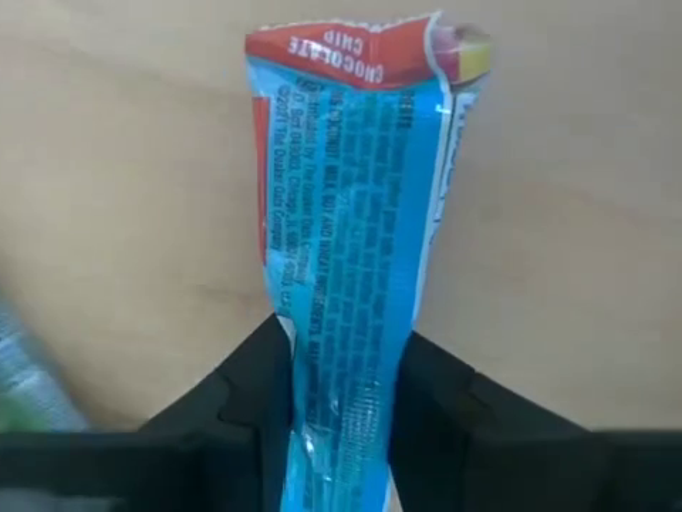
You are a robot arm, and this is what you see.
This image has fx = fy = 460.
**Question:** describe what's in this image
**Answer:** A wrist-camera view of a mostly blue chocolate chip snack wrapper between two dark gripper fingers, above a light tan surface, with part of another shiny item at the left edge.

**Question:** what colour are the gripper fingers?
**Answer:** The gripper fingers are black.

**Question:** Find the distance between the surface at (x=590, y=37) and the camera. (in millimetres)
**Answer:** 98 millimeters

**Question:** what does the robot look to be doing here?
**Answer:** It seems to be picking up or holding a wrapped snack bar with its gripper.

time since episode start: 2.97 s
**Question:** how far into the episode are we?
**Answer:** We're 2.97 s into the episode.

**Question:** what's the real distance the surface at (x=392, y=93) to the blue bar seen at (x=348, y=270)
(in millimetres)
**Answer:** 29 millimeters

